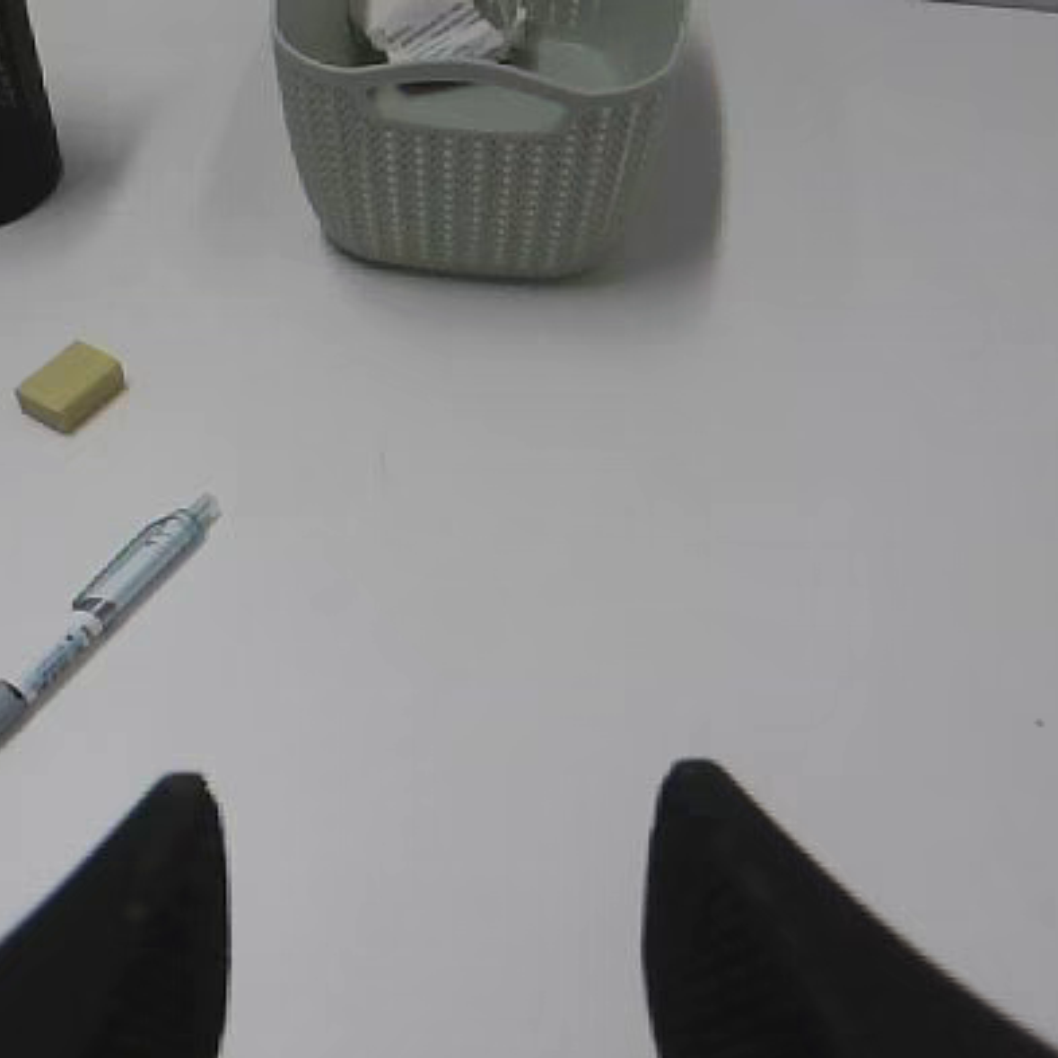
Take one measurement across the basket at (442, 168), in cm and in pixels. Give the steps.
True size ≈ 12.9 cm
Edge pixels: (292, 139), (650, 139)
Apparent size = 650 - 292 = 358 px
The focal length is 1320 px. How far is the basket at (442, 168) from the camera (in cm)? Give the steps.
Distance = focal length * true size / apparent size = 1320 * 12.9 / 358 = 47.6 cm
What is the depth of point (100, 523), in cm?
43.5
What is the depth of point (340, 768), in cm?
38.2
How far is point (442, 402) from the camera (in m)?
0.476
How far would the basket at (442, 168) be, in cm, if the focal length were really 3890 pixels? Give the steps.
Distance = focal length * true size / apparent size = 3890 * 12.9 / 358 = 140.2 cm
